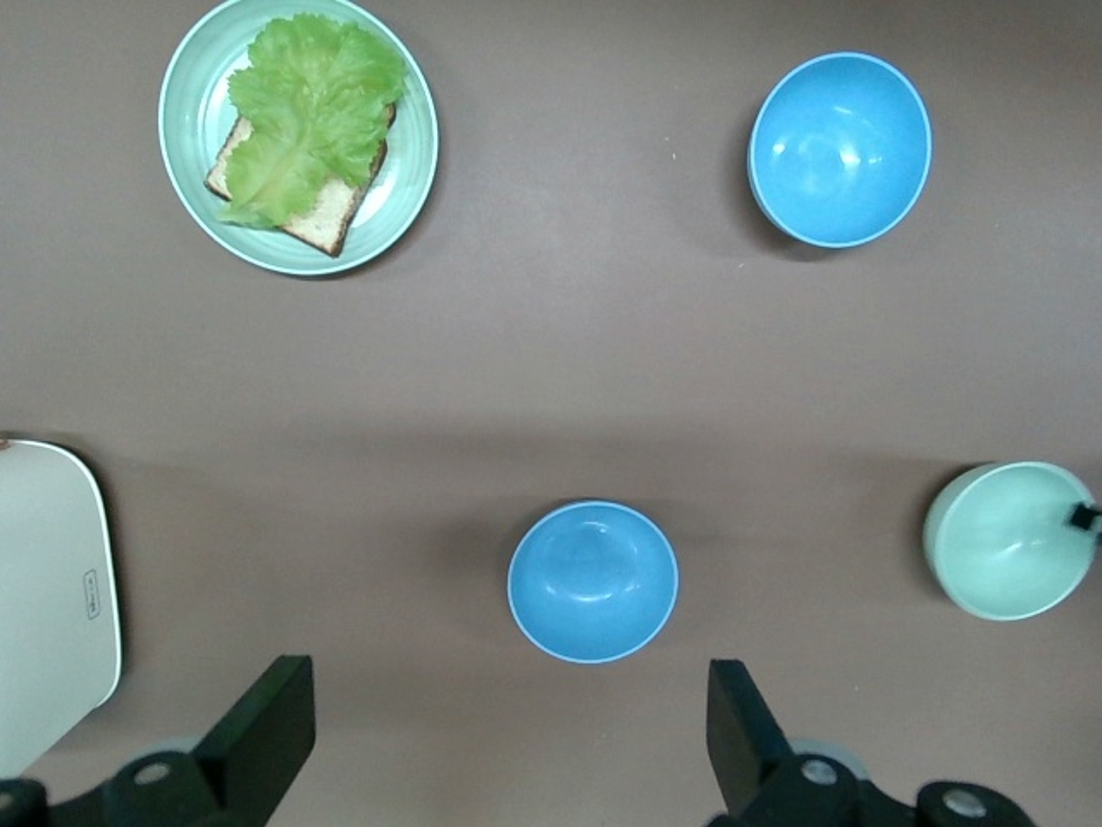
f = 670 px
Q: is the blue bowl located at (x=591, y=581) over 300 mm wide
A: Nope.
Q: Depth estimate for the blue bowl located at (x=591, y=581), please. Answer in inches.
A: Approximately 22.4 in.
